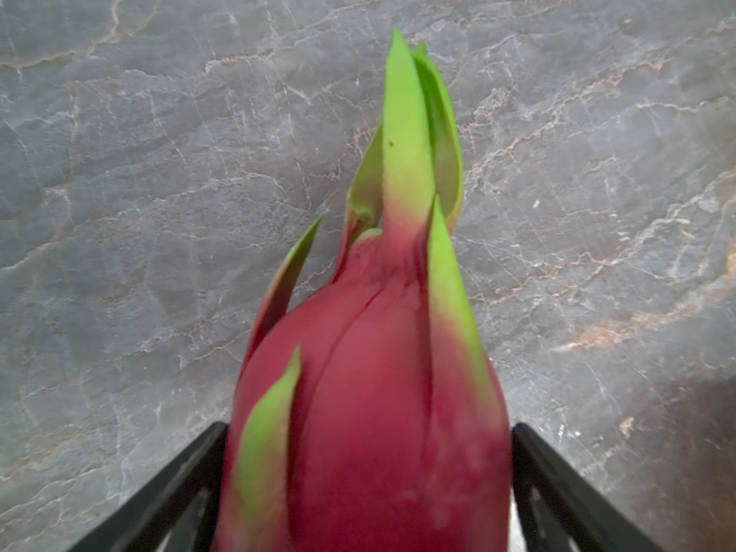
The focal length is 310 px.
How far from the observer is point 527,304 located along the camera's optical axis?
15.0 cm

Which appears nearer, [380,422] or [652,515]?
[380,422]

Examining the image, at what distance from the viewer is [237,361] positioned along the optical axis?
145 millimetres

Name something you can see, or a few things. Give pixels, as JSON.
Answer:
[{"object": "magenta dragon fruit", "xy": [369, 406]}]

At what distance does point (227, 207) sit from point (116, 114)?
70 mm

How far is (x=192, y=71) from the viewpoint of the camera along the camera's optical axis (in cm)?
15.0

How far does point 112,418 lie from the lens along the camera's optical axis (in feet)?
0.467

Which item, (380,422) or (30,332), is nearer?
(380,422)

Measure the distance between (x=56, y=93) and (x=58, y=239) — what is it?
2.67 inches

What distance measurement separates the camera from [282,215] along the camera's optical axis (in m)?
0.149

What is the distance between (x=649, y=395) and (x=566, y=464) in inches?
4.68

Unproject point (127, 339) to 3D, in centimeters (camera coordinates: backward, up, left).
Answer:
(-14.4, -2.8, 11.3)

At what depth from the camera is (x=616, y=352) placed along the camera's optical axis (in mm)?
150

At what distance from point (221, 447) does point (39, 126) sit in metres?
0.177

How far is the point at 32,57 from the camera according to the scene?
14.9cm

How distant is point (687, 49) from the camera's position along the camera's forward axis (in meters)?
0.158

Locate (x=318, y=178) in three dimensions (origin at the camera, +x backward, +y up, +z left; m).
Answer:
(-0.150, 0.045, 0.024)
